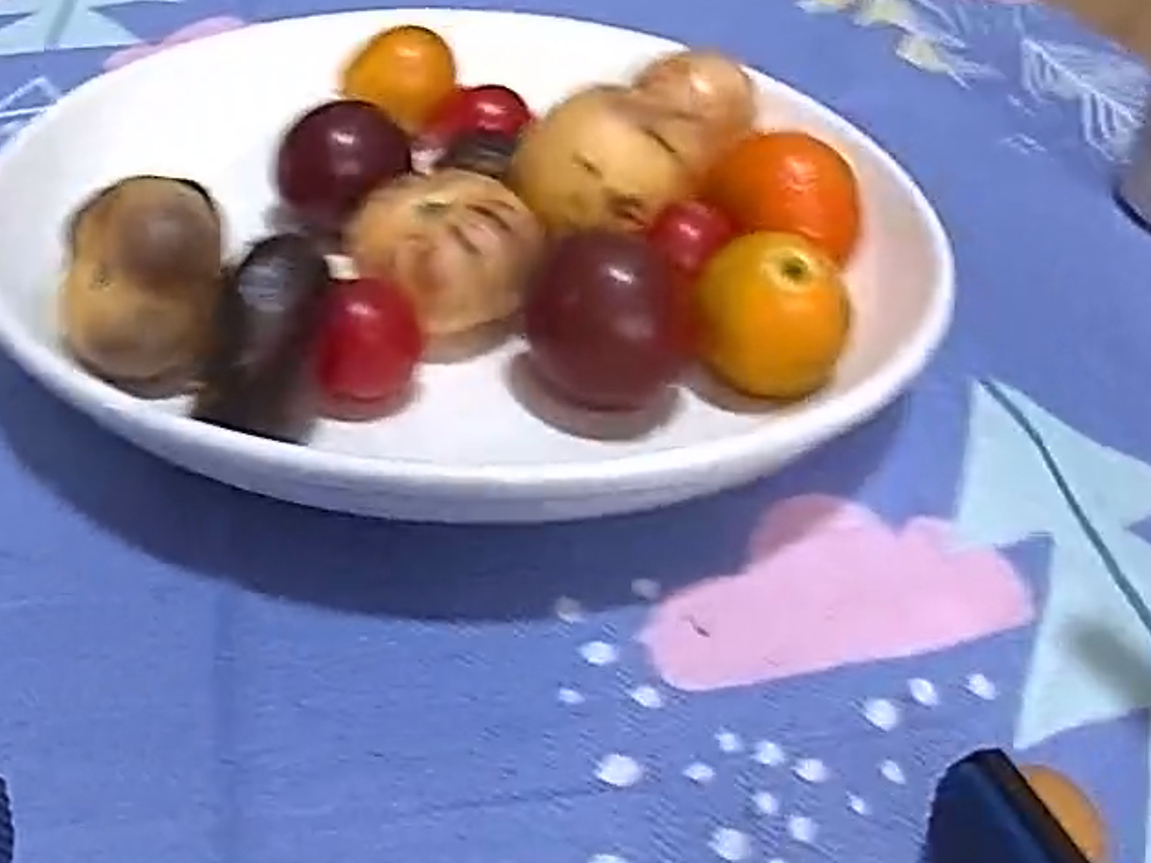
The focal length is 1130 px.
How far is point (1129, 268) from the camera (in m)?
0.361
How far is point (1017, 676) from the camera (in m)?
0.212
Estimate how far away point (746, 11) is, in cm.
52.3
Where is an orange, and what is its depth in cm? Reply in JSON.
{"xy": [784, 182], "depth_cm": 27.2}
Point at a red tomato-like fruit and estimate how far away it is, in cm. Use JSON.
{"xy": [368, 347], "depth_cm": 23.9}
